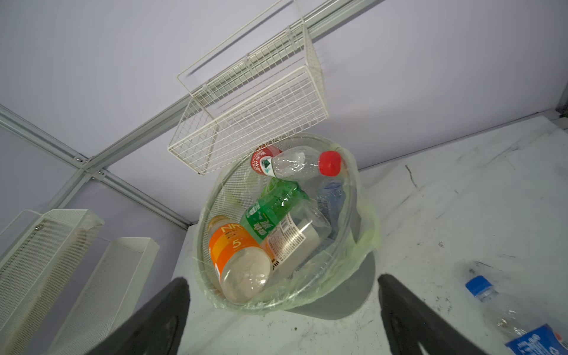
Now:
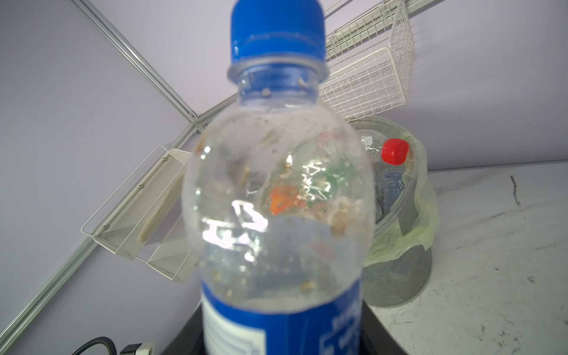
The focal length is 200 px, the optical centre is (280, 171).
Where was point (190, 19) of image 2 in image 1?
[56, 37]
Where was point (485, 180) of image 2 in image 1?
[390, 172]
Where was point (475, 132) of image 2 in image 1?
[376, 136]
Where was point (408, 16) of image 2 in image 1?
[312, 41]
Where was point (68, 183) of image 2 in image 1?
out of view
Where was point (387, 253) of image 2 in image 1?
[348, 268]
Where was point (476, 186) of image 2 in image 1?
[386, 179]
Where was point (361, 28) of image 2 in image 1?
[273, 51]
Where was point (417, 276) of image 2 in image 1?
[367, 273]
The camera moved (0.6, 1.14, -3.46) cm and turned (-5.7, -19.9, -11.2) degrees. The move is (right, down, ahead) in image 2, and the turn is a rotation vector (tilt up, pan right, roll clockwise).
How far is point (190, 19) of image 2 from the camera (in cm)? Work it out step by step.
Same point in image 1: (56, 37)
Lens distortion: small, but non-square pixels can throw off triangulation
Depth ≈ 49.6 cm
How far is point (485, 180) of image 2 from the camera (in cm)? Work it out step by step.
Same point in image 1: (390, 172)
Lens distortion: small
Corrected for the turn = (390, 172) rotated by (5.7, 19.9, 11.2) degrees = (506, 186)
Parallax in x = 506 - 485 = 21 px
Pixels from centre = 506 - 280 = 226 px
Depth = (focal length * move right - pixels from centre * move ahead) / parallax = (200 * 0.6 - 226 * (-3.46)) / 21 = (120 - (-781.96)) / 21 = 901.96 / 21 = 43.0 cm
